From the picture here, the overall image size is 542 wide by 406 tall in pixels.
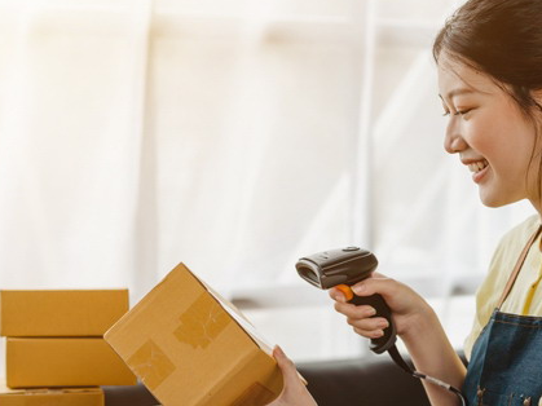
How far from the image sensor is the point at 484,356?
80.4 inches

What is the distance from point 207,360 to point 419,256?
238 centimetres

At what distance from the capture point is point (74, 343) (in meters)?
2.23

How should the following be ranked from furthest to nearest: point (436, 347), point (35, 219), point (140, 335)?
point (35, 219) > point (436, 347) > point (140, 335)

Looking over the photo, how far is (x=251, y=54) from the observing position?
3.68 metres

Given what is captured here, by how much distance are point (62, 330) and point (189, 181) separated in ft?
4.40

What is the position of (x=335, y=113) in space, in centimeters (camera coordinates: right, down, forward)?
(18, -25, 387)

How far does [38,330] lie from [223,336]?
554mm

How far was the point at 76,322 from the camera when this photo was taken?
2234mm

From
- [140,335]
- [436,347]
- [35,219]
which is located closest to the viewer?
[140,335]

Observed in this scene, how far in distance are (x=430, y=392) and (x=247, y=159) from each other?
60.8 inches

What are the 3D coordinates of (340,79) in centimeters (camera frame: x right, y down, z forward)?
(19, -34, 388)

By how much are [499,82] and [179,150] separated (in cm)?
167

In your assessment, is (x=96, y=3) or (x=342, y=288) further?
(x=96, y=3)

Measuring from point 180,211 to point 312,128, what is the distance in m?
0.50

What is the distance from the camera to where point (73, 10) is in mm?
3328

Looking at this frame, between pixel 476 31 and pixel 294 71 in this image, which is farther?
pixel 294 71

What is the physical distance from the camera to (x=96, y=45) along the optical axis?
11.1 feet

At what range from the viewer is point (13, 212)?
3229mm

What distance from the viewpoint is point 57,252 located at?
329 cm

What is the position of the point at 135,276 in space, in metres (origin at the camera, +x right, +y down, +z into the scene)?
(-0.33, 0.18, 3.41)

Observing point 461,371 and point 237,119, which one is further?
point 237,119

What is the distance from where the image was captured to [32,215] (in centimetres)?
325
